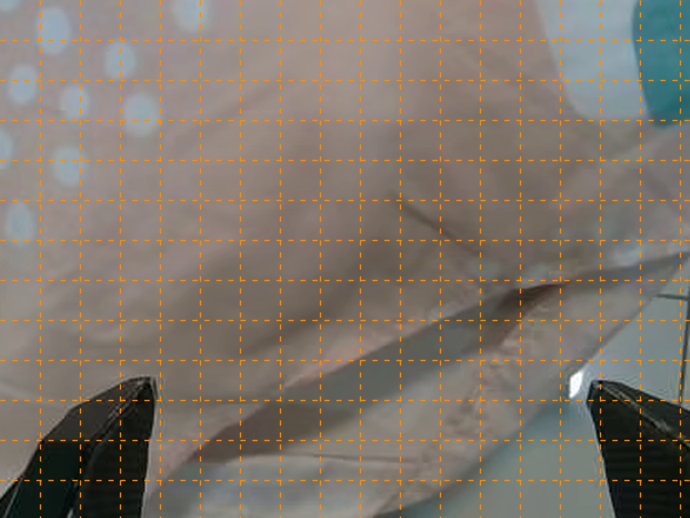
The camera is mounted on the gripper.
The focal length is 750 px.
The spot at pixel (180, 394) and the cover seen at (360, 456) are 14.4 centimeters apart.
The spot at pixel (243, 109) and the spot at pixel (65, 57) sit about 6.8 centimeters from each other.
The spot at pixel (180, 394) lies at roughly 28.4 centimeters from the camera.
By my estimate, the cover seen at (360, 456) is 39.7 centimeters from the camera.
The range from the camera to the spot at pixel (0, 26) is 27.7 centimeters.
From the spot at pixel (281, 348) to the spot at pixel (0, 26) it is 16.0 centimeters.
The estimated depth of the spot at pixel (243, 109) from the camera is 26.6 centimeters.
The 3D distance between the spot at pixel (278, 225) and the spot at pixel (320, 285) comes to 3.2 centimeters.
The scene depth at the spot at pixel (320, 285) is 28.9 centimeters.
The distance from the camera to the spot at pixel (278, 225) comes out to 27.2 centimeters.
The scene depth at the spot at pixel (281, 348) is 29.9 centimeters.
